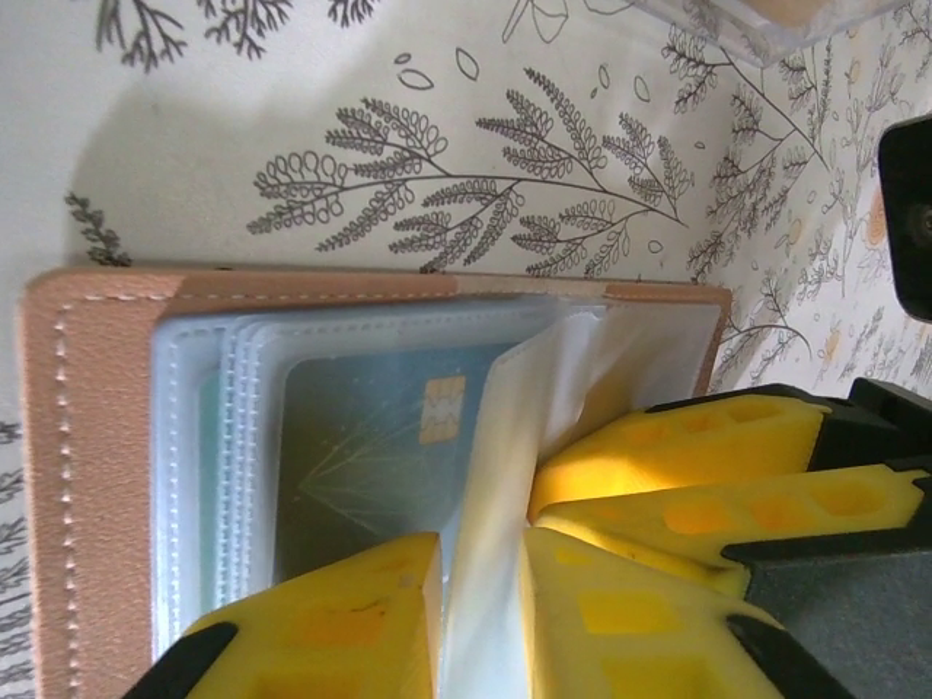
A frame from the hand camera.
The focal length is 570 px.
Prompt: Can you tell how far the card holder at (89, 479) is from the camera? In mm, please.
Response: Roughly 70 millimetres.

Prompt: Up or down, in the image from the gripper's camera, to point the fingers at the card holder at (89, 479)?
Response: Up, as the camera sees it.

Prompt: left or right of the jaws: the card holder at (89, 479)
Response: Left for the card holder at (89, 479).

